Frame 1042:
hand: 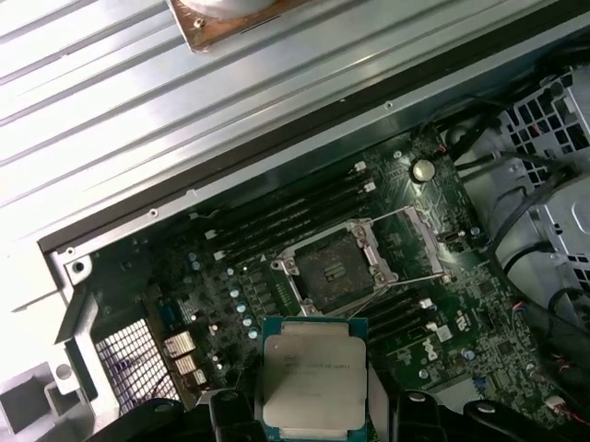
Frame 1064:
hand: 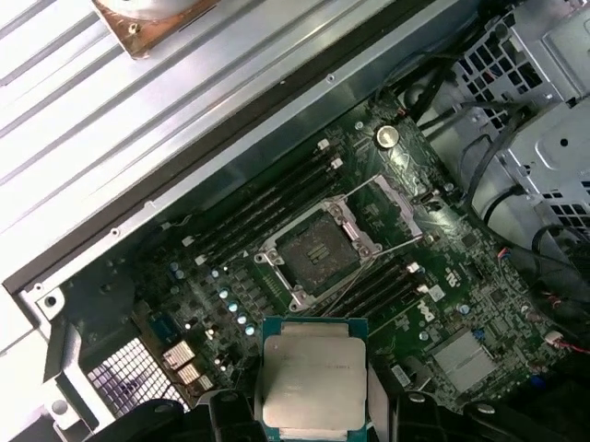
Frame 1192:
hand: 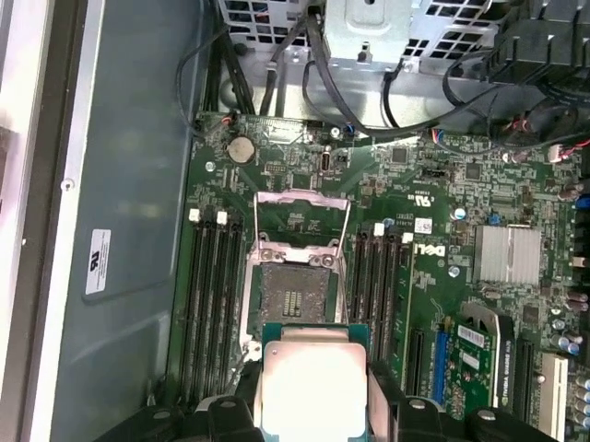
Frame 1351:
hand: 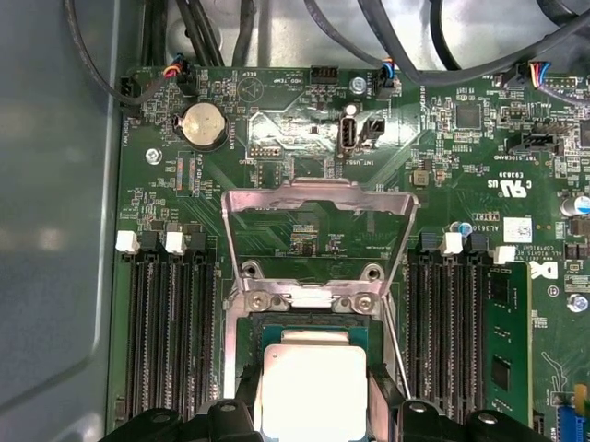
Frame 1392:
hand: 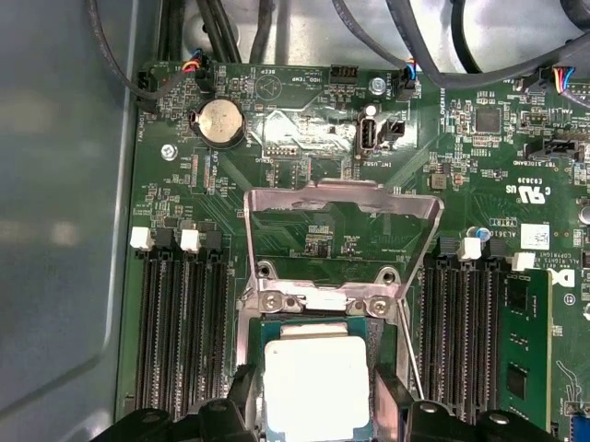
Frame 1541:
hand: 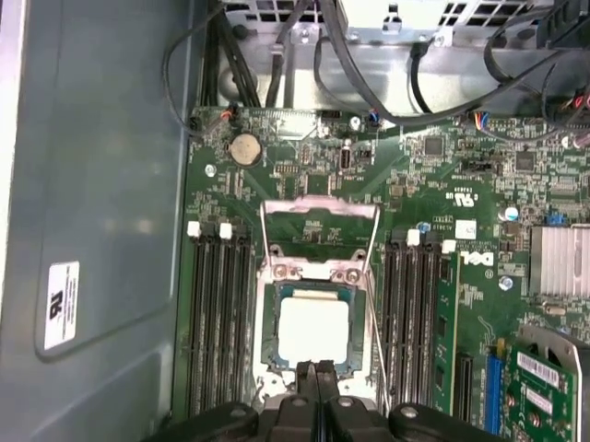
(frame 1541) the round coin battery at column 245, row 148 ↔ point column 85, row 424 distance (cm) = 17.0
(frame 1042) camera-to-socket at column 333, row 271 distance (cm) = 33.9
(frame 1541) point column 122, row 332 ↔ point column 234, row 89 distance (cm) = 17.7
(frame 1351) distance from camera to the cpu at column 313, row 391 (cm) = 14.8
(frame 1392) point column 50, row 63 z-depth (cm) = 11.4
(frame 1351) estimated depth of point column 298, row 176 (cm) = 16.9
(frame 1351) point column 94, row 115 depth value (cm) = 15.4
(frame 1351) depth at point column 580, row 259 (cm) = 16.4
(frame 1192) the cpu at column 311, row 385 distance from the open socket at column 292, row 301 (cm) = 13.1
